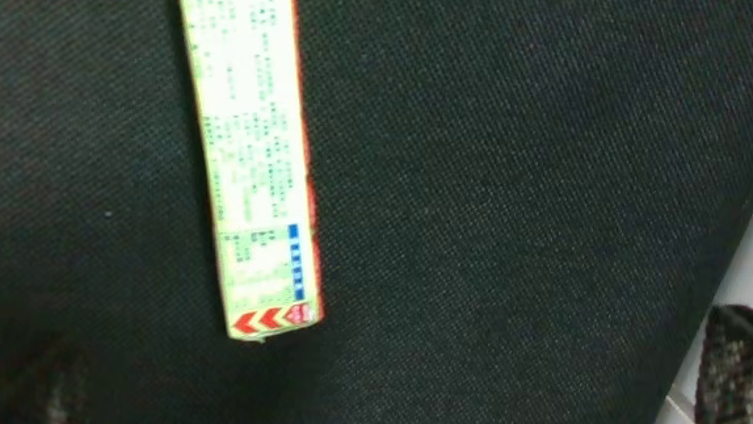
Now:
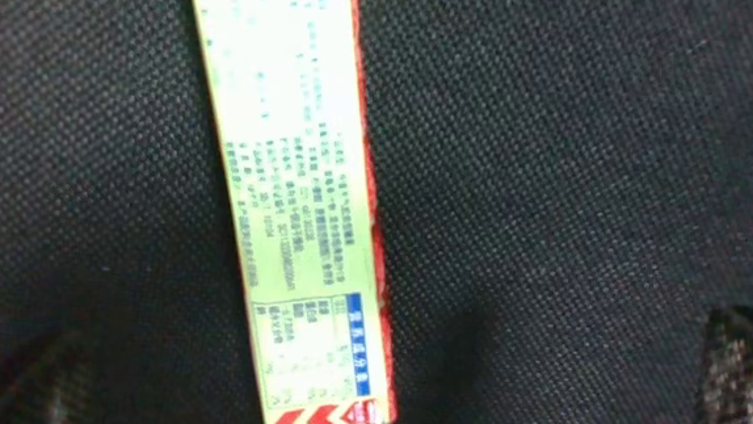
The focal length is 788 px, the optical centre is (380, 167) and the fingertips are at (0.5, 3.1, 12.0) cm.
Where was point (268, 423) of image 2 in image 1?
[230, 323]
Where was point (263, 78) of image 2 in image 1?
[231, 71]
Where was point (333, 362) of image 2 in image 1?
[278, 276]
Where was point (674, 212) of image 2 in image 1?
[517, 165]
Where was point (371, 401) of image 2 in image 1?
[305, 303]
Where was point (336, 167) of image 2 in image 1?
[281, 133]
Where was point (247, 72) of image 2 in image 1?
[221, 68]
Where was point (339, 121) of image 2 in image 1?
[284, 101]
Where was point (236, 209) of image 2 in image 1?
[210, 164]
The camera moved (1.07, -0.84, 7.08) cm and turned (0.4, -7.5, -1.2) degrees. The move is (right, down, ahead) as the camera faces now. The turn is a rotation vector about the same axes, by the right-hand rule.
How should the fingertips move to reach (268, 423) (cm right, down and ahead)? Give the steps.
Match in image 1: (230, 323)
Lens distortion: small
Without the rotation = (230, 323) rotated by (-0.4, 7.5, 1.2) degrees = (332, 324)
Disparity in y = 324 - 423 = -99 px
Pixels from centre = 324 - 167 = 157 px
Depth = (focal length × move down - pixels from centre × move ahead) / disparity = (788 × (-0.84) - 157 × 7.08) / (-99) = (-661.92 - 1111.56) / (-99) = -1773.48 / (-99) = 17.9 cm
Right of the camera = (x - centre x) × depth / focal length = (268 - 380) × 17.9 / 788 = -2.5 cm
Down from the camera = (y - centre y) × depth / focal length = (423 - 167) × 17.9 / 788 = 5.8 cm
From the fingertips = (right, down, depth) - fingertips = (-2.5, 5.8, 17.9) - (0.5, 3.1, 12.0) = (-3.0, 2.7, 5.9) cm
If I closed now, would that point be between the fingertips? no
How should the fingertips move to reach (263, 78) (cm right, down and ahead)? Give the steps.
Match in image 1: (231, 71)
Lens distortion: small
Without the rotation = (231, 71) rotated by (-0.4, 7.5, 1.2) degrees = (338, 76)
Disparity in x = 338 - 263 = 75 px
Pixels from centre = 338 - 380 = -42 px
Depth = (focal length × move right - pixels from centre × move ahead) / disparity = (788 × 1.07 - (-42) × 7.08) / 75 = (843.16 - (-297.36)) / 75 = 1140.52 / 75 = 15.2 cm
Right of the camera = (x - centre x) × depth / focal length = (263 - 380) × 15.2 / 788 = -2.3 cm
Down from the camera = (y - centre y) × depth / focal length = (78 - 167) × 15.2 / 788 = -1.7 cm
From the fingertips = (right, down, depth) - fingertips = (-2.3, -1.7, 15.2) - (0.5, 3.1, 12.0) = (-2.8, -4.8, 3.2) cm
If I closed now, would that point be between the fingertips? no
